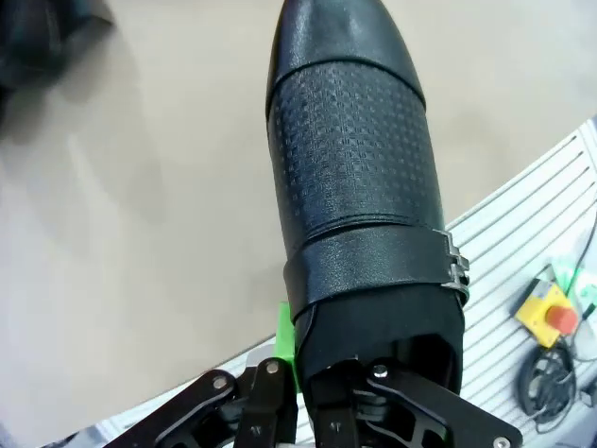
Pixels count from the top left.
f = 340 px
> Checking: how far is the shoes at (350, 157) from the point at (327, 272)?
4.1 centimetres
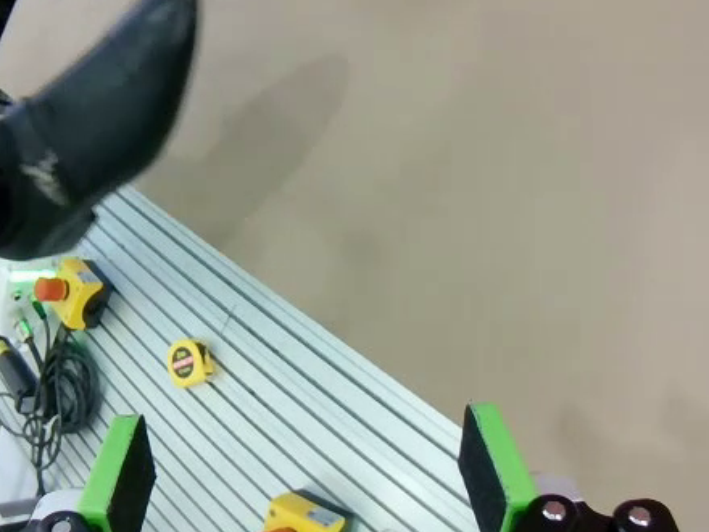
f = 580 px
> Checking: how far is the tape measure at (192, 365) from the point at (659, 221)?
54.6 centimetres
